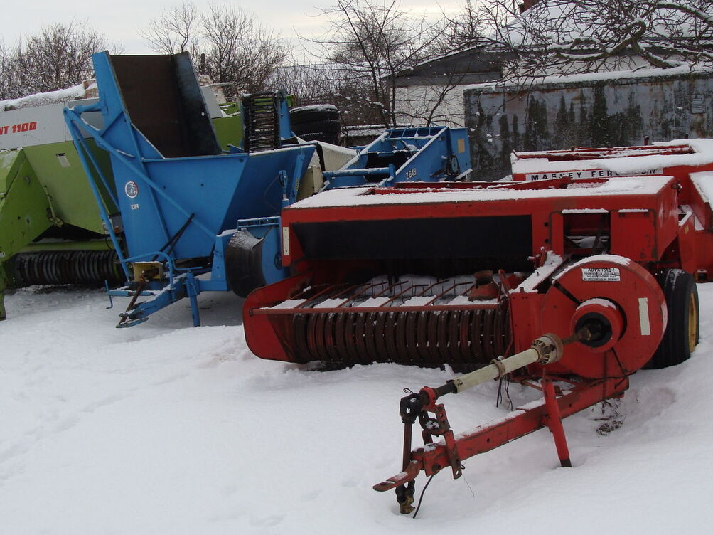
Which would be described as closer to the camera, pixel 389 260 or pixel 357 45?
pixel 389 260

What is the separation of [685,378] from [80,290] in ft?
20.8

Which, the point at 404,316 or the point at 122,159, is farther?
the point at 122,159

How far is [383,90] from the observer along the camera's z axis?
15047mm

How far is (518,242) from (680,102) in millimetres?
6046

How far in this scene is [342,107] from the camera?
64.5 feet

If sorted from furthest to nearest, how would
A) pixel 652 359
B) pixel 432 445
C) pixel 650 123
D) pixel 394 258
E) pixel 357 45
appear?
pixel 357 45 → pixel 650 123 → pixel 394 258 → pixel 652 359 → pixel 432 445

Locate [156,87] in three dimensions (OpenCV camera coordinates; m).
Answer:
(-1.84, -1.65, 7.31)

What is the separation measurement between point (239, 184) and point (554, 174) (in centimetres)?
252

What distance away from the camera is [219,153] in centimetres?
778

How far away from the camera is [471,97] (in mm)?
10079

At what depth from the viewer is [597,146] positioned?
978 centimetres

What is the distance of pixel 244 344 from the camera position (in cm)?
523

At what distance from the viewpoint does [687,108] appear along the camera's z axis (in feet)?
30.8

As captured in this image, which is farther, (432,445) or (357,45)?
(357,45)

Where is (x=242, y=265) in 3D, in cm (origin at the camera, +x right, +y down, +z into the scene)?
(-82, -1, 568)

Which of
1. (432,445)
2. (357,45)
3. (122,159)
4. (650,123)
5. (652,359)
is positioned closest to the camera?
(432,445)

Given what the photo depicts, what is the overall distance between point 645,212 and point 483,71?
1322 centimetres

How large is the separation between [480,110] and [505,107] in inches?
12.0

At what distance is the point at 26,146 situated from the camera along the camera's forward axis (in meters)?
7.56

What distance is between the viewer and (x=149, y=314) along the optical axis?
6539 mm

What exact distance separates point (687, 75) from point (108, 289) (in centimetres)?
695

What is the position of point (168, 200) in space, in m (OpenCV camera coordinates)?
(-1.57, -0.56, 6.64)
